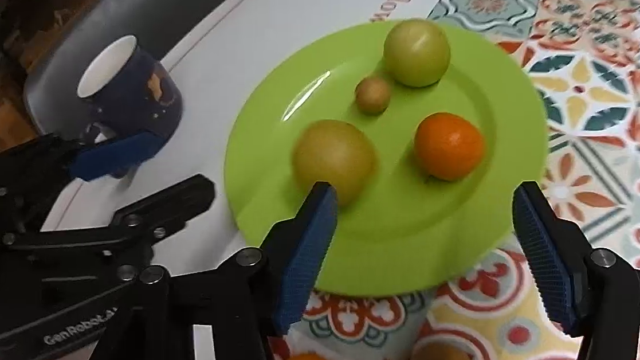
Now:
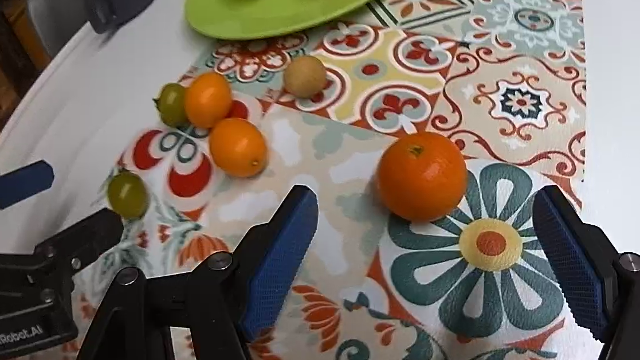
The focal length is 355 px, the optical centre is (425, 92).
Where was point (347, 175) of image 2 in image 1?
out of view
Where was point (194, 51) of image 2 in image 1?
hidden
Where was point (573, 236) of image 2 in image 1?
on the gripper
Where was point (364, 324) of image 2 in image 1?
out of view
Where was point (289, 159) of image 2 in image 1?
out of view
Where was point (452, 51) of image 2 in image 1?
hidden
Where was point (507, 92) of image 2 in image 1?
out of view
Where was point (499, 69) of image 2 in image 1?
out of view
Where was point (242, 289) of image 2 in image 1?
on the gripper
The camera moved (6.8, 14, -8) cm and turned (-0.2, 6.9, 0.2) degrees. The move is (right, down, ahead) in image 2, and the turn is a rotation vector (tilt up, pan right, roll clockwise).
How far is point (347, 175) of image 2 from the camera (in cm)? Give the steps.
Match in image 1: out of view, so can't triangulate
Estimated depth ~ 18.0 cm
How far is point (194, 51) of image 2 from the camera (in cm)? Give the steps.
Match in image 1: hidden, so can't triangulate
Estimated depth ~ 25.5 cm
